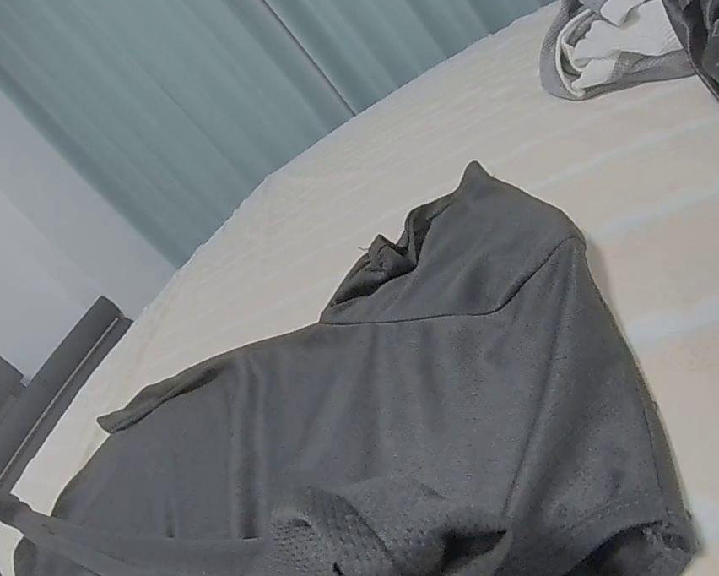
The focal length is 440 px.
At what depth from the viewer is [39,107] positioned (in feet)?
6.745

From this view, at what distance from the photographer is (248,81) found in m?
1.724

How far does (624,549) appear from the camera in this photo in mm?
88

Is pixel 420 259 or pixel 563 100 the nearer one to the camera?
pixel 420 259

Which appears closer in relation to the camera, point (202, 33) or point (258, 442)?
point (258, 442)

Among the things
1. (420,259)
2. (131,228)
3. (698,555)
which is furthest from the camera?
(131,228)

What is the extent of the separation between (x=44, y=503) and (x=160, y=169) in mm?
1940

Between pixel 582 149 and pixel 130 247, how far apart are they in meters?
2.636

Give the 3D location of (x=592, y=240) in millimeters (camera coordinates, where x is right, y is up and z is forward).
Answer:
(118, 27, 208)

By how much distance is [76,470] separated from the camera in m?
0.513

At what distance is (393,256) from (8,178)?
8.814 feet

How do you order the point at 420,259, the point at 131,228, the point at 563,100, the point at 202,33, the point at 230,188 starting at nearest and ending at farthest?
the point at 420,259
the point at 563,100
the point at 202,33
the point at 230,188
the point at 131,228

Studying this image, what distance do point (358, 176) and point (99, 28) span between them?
6.114 ft

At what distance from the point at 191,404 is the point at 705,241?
379 millimetres

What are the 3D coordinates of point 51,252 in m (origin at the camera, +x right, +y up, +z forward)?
(-1.702, 0.247, 2.166)

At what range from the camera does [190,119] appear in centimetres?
191.2

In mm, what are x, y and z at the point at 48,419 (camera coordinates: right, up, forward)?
(-1599, -610, 1898)

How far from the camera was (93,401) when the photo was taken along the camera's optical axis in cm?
75.6

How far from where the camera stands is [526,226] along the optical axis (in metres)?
0.240

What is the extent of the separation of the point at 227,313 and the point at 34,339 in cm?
220.6

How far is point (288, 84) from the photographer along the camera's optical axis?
1.682 meters

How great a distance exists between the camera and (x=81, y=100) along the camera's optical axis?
1.966 metres

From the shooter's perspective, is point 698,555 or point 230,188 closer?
point 698,555
